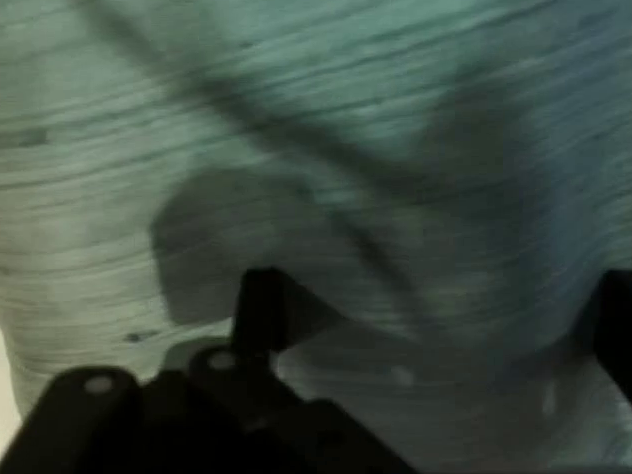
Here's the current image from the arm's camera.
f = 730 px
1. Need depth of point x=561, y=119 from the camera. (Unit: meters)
roughly 0.15 m
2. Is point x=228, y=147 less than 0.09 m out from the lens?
nope
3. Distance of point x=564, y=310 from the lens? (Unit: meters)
roughly 0.16 m
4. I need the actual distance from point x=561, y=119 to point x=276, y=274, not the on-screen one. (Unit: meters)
roughly 0.07 m
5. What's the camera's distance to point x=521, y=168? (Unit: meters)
roughly 0.15 m
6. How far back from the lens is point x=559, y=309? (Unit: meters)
roughly 0.16 m
